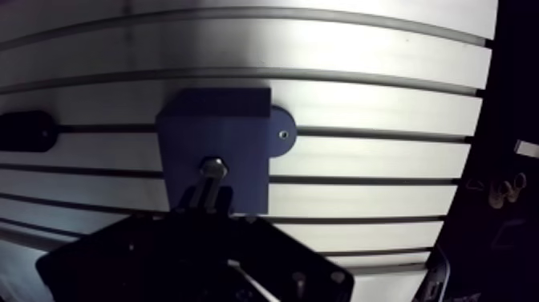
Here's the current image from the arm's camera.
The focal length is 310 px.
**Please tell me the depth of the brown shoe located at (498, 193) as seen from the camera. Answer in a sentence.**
The camera sees the brown shoe located at (498, 193) at a depth of 133.6 centimetres.

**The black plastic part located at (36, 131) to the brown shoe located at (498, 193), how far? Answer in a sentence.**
The distance separating the black plastic part located at (36, 131) and the brown shoe located at (498, 193) is roughly 188.1 centimetres.

